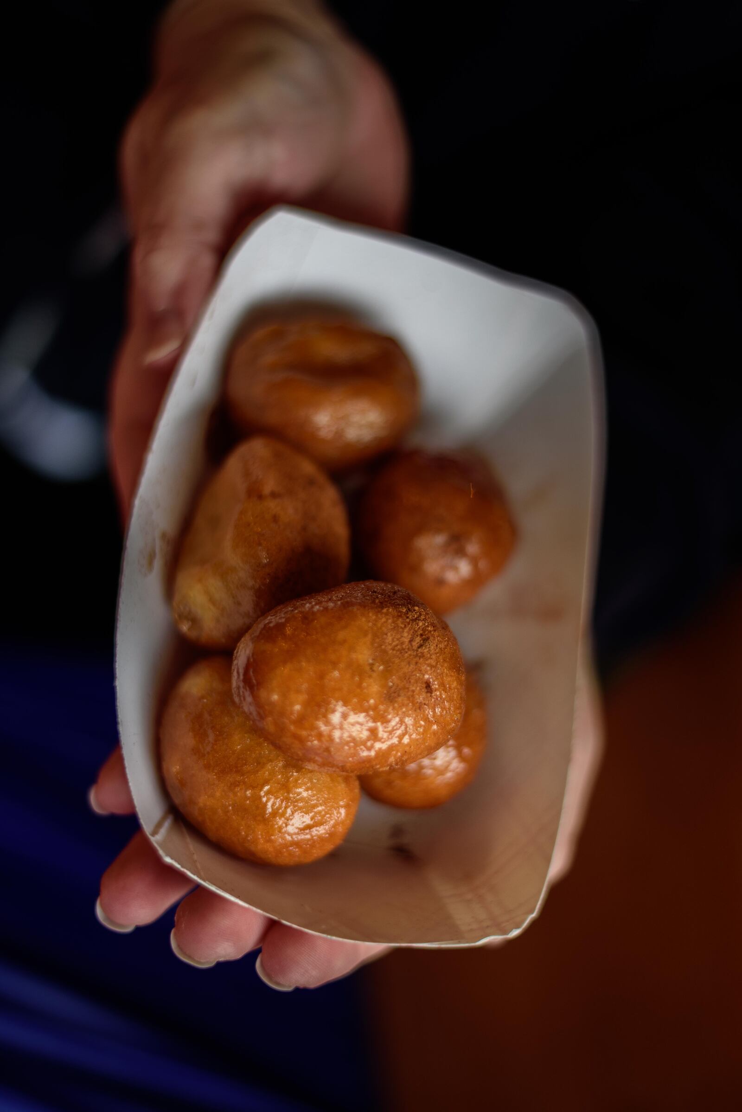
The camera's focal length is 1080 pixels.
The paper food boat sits 26 cm from the camera.
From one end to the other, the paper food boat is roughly 16 cm.
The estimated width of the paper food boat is 11 cm.
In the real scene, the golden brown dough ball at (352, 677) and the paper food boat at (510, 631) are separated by 8 cm, point to point.
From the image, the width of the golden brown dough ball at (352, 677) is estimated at 4 cm.
